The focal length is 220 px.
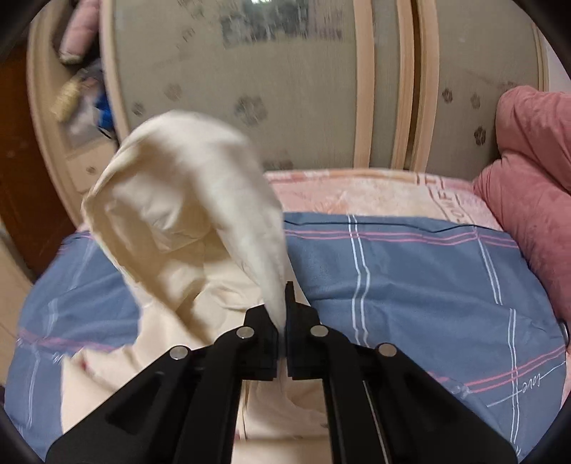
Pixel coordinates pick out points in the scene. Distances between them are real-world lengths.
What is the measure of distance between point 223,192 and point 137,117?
73.6 centimetres

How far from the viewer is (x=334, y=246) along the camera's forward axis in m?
0.35

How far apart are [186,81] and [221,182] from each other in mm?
627

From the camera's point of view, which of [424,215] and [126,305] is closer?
[126,305]

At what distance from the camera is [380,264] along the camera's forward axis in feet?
1.04

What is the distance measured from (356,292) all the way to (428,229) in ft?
0.76

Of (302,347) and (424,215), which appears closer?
(302,347)

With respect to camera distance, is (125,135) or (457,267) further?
(125,135)

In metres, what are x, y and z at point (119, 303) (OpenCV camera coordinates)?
(-0.256, 0.111, 0.263)

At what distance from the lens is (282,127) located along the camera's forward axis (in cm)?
59.4

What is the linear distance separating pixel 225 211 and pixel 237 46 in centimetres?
60.5

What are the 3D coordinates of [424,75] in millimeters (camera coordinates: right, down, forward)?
(432, -482, 433)

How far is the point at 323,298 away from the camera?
0.28 m

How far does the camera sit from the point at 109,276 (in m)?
0.30

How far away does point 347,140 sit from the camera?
60.5 cm

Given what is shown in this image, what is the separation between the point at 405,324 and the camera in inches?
9.41

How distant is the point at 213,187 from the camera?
92 millimetres
